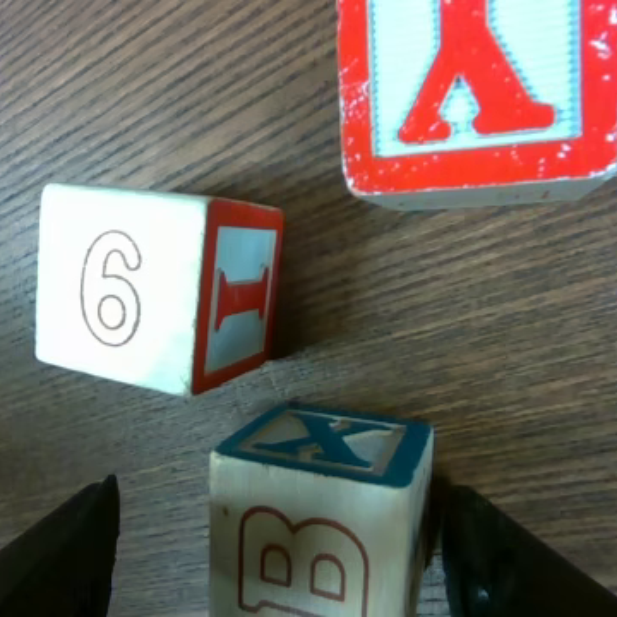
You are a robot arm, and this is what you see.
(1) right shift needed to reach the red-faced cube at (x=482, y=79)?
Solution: Yes.
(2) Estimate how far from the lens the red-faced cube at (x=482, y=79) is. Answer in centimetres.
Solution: 6.3 cm.
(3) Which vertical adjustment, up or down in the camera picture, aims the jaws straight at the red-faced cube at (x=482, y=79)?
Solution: Up.
